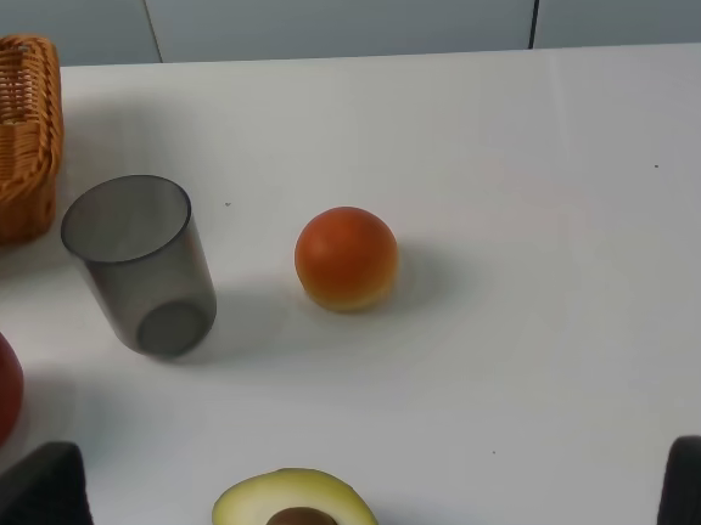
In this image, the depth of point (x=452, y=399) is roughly 41.7 cm.
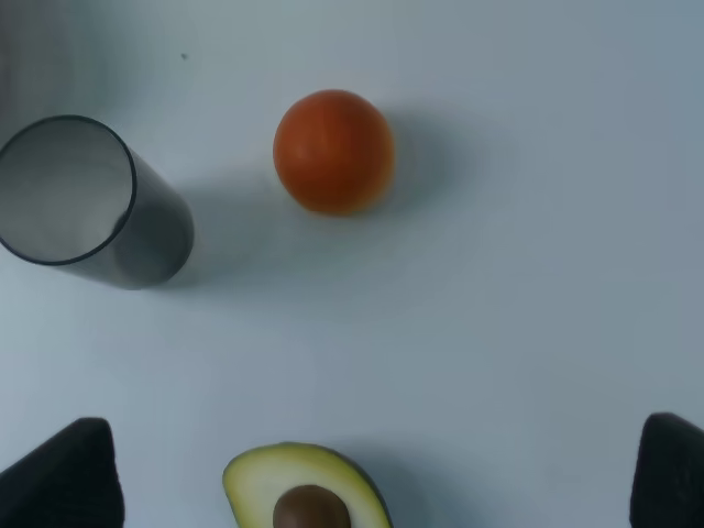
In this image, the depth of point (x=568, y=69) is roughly 39.2 cm.
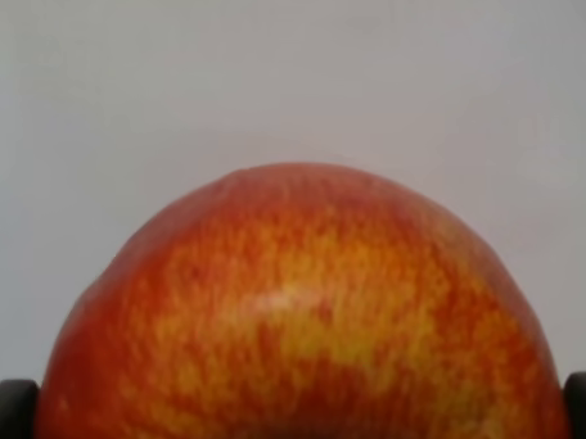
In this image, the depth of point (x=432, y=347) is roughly 9.7 cm.
